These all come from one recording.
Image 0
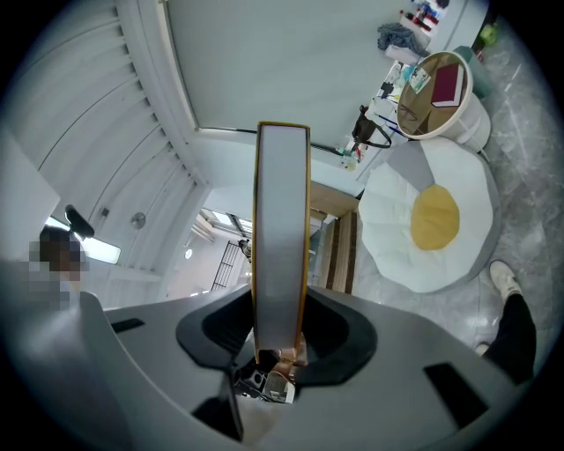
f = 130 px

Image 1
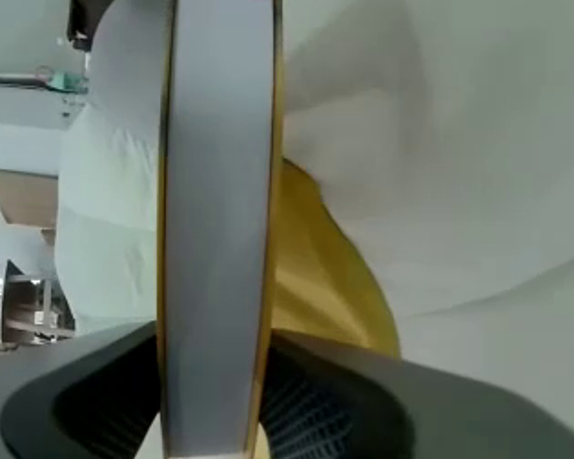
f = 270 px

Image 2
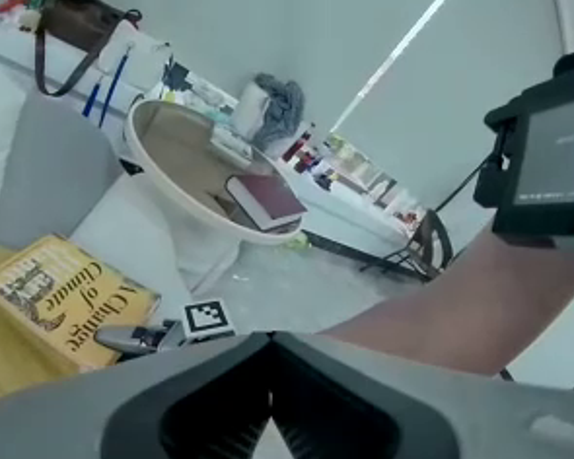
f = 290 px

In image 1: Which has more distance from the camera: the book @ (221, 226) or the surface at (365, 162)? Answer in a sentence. Of the surface at (365, 162) and the book @ (221, 226), the more remote from the camera is the surface at (365, 162).
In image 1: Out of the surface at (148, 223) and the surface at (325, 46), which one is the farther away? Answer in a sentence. Out of the surface at (148, 223) and the surface at (325, 46), the one further from the camera is the surface at (148, 223).
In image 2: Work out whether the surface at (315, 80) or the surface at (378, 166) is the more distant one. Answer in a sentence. From the camera's viewpoint, the farther of the surface at (315, 80) and the surface at (378, 166) is the surface at (378, 166).
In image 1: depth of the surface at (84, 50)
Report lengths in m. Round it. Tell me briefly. The depth of the surface at (84, 50) is 0.7 meters.
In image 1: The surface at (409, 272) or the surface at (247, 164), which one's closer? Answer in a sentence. When the surface at (247, 164) and the surface at (409, 272) are compared by distance to the camera, the closer is the surface at (247, 164).
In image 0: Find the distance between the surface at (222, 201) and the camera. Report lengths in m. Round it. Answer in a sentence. The range from the camera to the surface at (222, 201) is 3.4 meters.
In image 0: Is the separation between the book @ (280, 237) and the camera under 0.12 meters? yes
